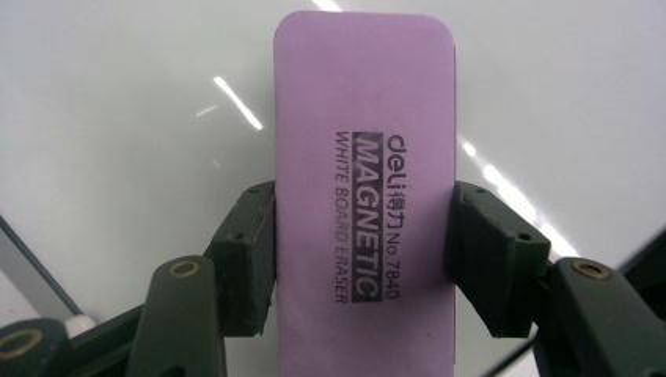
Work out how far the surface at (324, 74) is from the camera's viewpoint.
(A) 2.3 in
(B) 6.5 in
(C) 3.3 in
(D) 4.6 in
(C)
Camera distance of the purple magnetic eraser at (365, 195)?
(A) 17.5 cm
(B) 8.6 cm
(B)
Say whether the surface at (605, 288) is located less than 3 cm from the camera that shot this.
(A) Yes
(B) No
(B)
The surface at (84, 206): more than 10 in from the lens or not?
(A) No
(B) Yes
(A)
